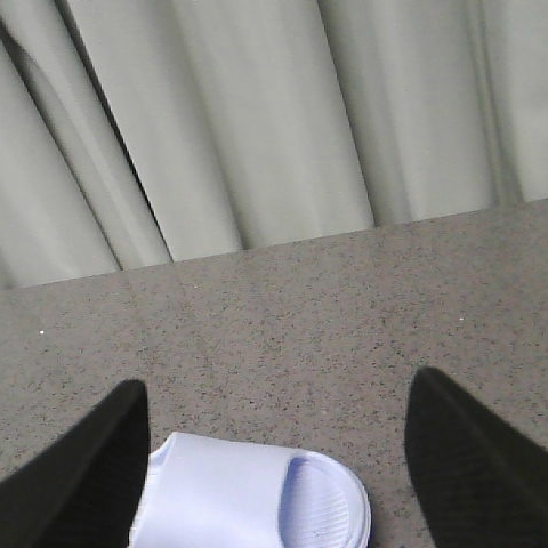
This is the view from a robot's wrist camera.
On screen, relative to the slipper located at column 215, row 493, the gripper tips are higher.
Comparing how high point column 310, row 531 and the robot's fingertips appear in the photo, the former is lower.
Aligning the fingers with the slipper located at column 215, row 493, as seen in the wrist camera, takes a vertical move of 6.5 in down.
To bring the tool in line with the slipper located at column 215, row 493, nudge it left.
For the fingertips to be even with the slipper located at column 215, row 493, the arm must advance 6.2 in.
